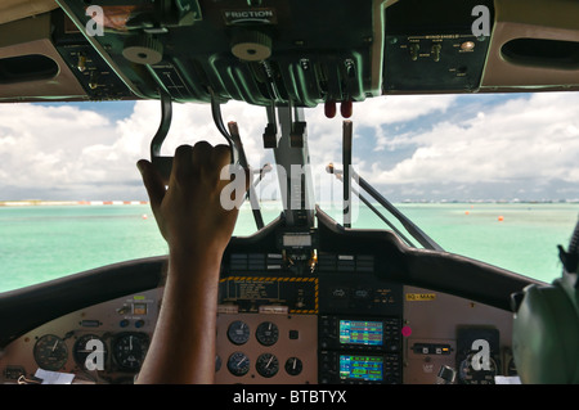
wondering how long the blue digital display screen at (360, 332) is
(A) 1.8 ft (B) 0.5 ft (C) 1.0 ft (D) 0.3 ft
D
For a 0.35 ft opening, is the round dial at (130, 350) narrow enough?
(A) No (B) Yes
B
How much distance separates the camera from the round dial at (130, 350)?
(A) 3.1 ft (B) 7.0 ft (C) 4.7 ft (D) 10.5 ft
C
